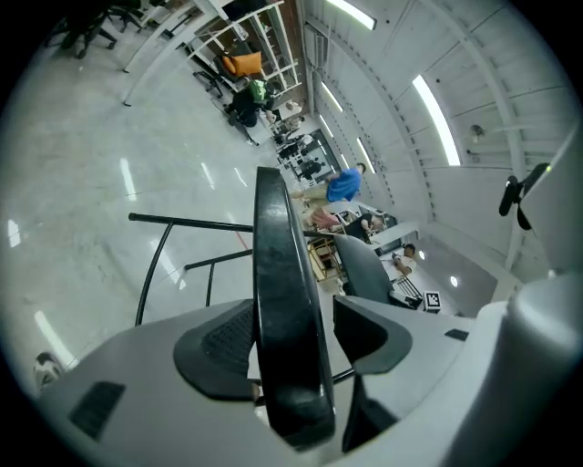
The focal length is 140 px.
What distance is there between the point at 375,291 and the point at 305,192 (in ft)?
6.783

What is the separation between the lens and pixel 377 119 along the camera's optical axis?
261.1 centimetres

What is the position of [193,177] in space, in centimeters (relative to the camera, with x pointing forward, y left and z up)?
(79.6, 69.6, 37.6)

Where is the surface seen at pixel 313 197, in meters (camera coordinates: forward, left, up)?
(2.262, -0.333, 0.574)

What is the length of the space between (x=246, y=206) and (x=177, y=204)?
0.726m

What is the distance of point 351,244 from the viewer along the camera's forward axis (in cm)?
50.9

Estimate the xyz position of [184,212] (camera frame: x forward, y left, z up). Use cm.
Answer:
(65.5, 61.8, 11.0)

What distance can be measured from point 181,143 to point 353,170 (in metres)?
2.166

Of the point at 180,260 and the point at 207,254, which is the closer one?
the point at 180,260

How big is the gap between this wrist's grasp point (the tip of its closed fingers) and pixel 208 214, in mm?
927

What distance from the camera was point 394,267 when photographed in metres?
2.086

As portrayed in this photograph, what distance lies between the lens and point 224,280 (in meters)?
0.750

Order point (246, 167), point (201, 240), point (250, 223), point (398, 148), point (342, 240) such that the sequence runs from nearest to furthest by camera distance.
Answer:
1. point (342, 240)
2. point (201, 240)
3. point (250, 223)
4. point (246, 167)
5. point (398, 148)

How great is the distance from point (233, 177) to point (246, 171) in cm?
42.2

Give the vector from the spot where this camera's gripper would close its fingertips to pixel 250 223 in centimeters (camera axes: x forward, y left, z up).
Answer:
(115.6, 41.4, 12.6)

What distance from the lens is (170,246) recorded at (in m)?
0.518

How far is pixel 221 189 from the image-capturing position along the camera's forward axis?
1.052m

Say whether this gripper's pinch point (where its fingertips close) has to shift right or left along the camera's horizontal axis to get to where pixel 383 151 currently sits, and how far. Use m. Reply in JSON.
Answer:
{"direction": "right", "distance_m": 2.564}

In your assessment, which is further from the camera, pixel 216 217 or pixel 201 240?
pixel 216 217

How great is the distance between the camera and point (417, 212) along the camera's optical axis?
2916 mm

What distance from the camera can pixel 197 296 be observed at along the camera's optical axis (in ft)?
1.820

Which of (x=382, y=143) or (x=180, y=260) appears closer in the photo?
(x=180, y=260)

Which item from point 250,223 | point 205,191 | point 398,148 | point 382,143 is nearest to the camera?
point 205,191

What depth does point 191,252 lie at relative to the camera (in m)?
0.618

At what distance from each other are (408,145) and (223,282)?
356.7 centimetres

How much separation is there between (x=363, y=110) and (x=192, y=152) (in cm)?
436.6

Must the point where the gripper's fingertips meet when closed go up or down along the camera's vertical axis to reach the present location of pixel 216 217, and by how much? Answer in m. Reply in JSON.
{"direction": "up", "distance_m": 0.152}
